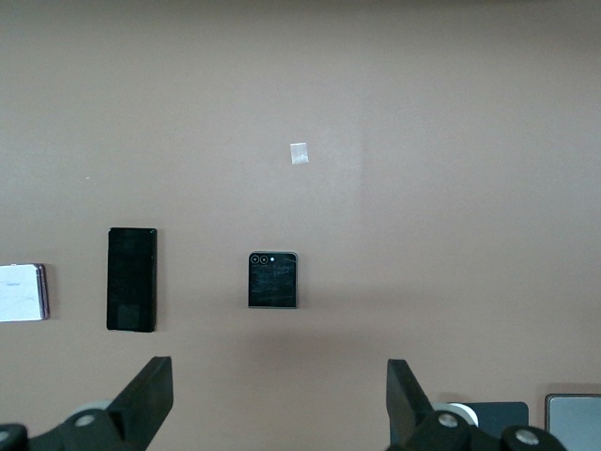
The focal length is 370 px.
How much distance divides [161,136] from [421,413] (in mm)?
535

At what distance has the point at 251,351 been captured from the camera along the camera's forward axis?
554 millimetres

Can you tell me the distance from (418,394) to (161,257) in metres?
0.502

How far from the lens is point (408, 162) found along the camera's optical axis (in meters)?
0.534

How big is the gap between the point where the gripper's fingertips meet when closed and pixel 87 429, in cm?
8.1

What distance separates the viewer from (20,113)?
1.798 ft

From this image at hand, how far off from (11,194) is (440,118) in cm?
65.9

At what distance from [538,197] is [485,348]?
0.775 feet

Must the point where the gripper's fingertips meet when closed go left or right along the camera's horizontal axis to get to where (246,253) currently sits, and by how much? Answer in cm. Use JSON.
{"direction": "left", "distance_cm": 7.5}

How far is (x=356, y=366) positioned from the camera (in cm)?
54.9

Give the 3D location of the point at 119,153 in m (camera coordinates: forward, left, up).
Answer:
(0.546, 0.277, 0.115)

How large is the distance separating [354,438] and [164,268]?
38.9 centimetres

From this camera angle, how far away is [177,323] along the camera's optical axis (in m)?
0.556

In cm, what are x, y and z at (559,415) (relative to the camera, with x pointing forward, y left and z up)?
(53.4, -37.8, -27.5)

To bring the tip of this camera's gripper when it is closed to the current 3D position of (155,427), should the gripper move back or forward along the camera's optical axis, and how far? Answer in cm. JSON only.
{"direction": "back", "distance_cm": 2.9}

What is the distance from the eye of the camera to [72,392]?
566 mm

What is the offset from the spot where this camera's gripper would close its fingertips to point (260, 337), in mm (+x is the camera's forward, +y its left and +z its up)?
(388, 55, -102)

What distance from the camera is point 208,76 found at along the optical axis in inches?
21.13

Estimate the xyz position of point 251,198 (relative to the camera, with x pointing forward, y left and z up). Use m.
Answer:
(0.544, 0.078, 0.046)

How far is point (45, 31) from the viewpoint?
1.774ft

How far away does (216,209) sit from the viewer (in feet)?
1.791

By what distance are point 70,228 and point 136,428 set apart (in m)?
0.534
